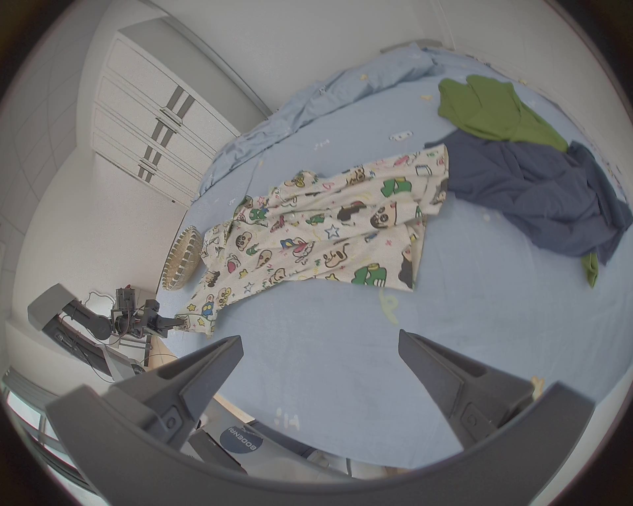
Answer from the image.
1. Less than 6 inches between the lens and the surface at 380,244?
Nope
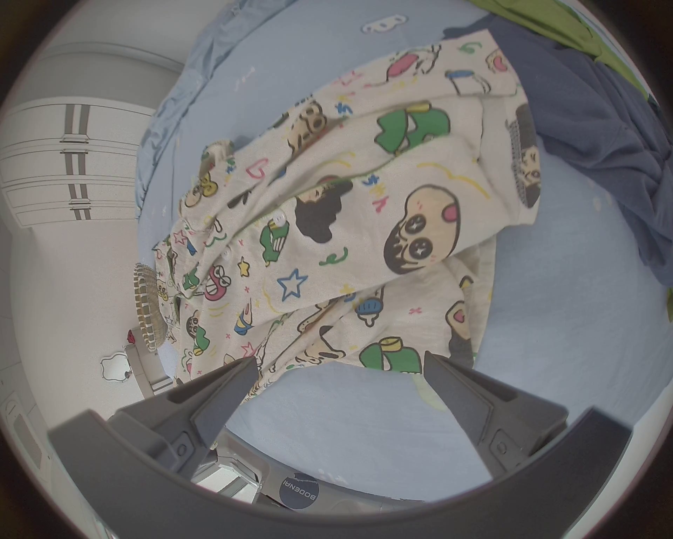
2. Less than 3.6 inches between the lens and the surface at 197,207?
Nope
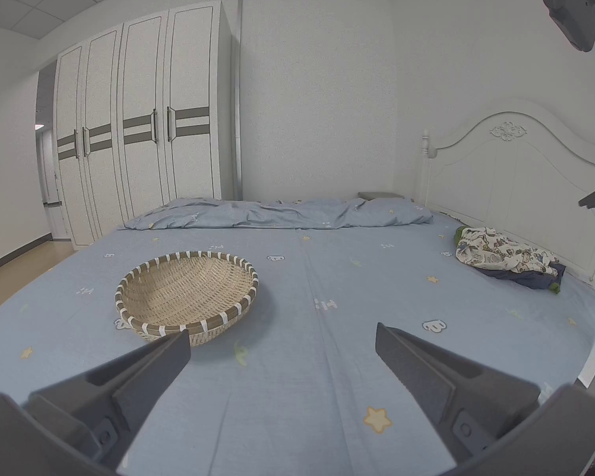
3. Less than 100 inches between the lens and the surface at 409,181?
Yep
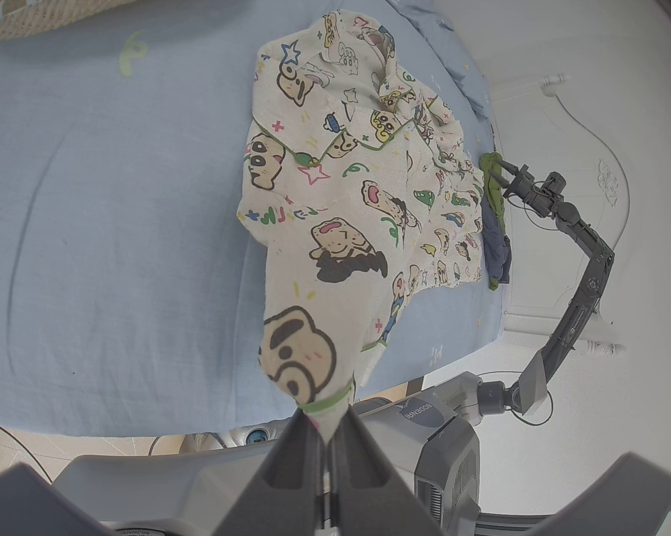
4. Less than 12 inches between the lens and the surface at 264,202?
Yep
